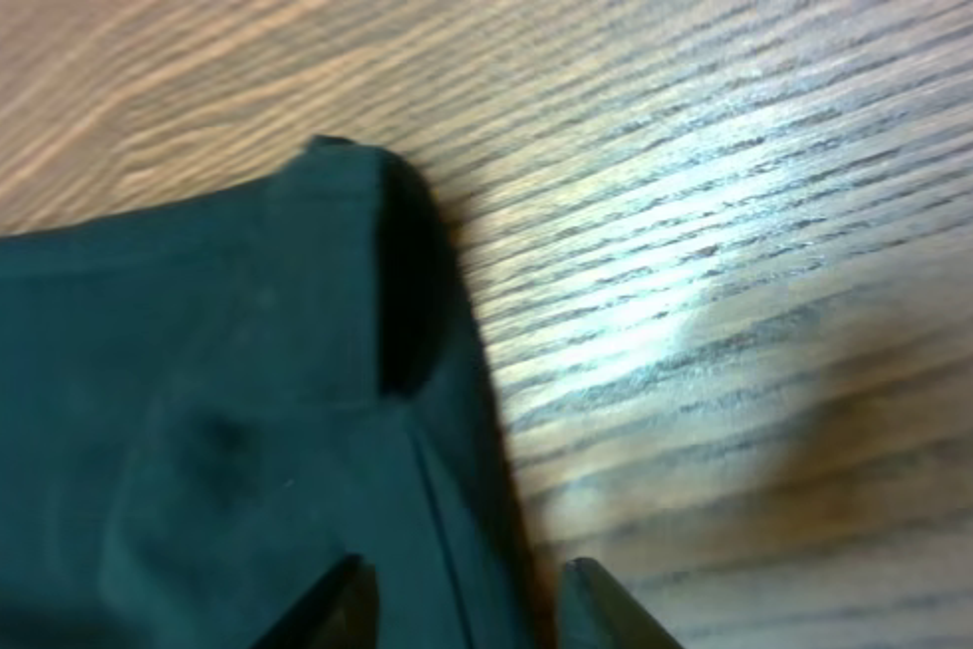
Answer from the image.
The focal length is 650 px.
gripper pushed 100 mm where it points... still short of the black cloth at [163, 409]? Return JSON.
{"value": false}
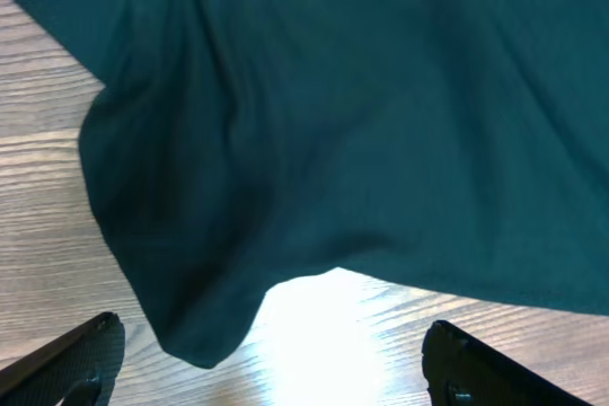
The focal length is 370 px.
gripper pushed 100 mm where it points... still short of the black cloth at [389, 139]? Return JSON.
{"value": true}
